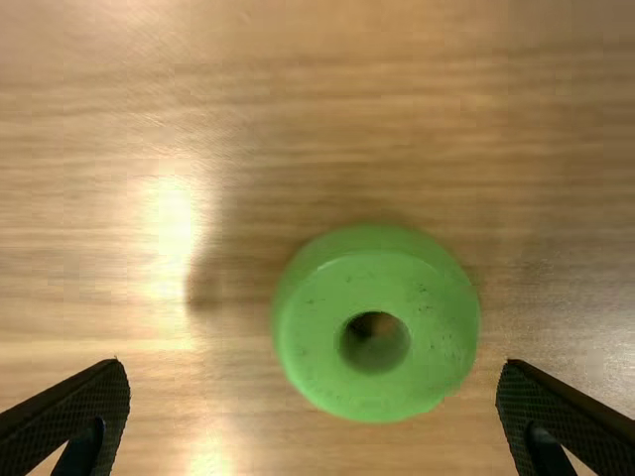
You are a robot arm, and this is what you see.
The distance of the surface at (190, 144) from the surface at (489, 342) is about 10.2 cm.
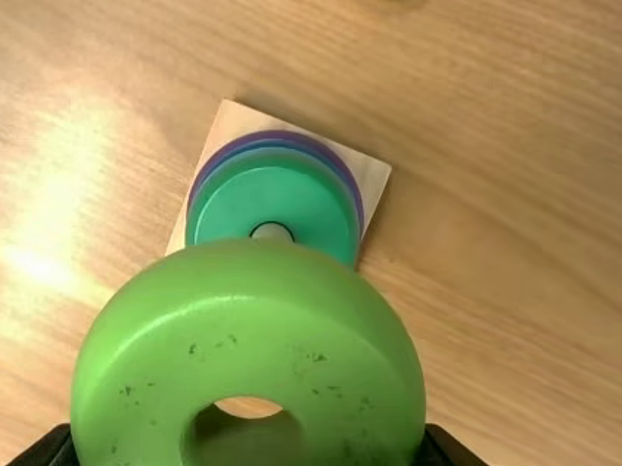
The distance of the surface at (5, 322) from the surface at (274, 242) is about 25.5 cm.
